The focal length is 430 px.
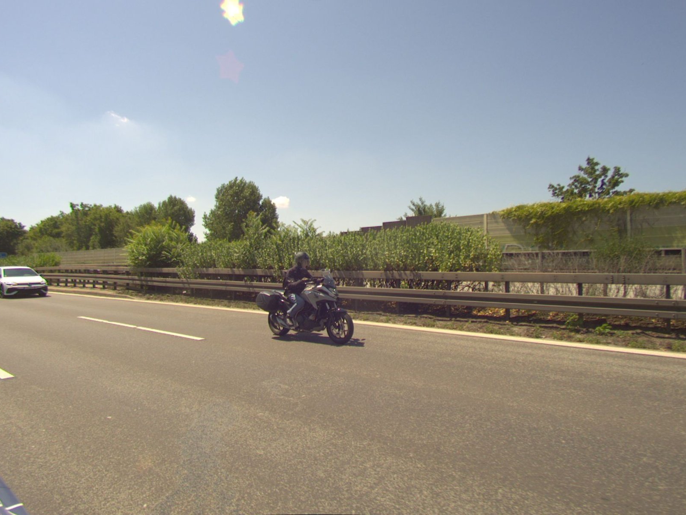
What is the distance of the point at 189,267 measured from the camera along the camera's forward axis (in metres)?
16.1

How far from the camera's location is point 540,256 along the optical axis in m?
10.5

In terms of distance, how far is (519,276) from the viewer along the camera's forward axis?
1037 centimetres

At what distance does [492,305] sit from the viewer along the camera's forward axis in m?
9.13

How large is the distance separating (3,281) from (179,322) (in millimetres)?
16720

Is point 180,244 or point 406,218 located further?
point 406,218

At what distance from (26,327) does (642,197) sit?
1146 inches

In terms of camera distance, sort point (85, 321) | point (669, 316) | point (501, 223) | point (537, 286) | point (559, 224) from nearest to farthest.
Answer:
point (669, 316), point (537, 286), point (85, 321), point (559, 224), point (501, 223)

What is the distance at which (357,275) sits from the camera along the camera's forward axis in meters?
11.4

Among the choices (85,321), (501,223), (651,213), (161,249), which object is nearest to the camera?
(85,321)

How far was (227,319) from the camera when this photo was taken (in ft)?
31.4

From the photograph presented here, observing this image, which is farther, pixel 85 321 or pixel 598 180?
pixel 598 180

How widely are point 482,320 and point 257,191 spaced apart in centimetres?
5671

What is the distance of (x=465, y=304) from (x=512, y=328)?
1.04 meters

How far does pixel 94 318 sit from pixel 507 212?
83.1 ft

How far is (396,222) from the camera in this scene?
36.6 m

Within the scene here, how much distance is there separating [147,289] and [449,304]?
610 inches

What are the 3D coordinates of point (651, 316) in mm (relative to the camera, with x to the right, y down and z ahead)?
(5155, 969, 7483)

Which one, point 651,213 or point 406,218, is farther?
point 406,218

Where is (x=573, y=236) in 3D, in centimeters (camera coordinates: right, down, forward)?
(1391, -125, 2675)

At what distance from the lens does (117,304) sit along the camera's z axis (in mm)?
17098

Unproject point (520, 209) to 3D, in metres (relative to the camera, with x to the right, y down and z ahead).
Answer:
(11.53, -3.02, 28.60)

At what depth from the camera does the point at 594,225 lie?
26.1m
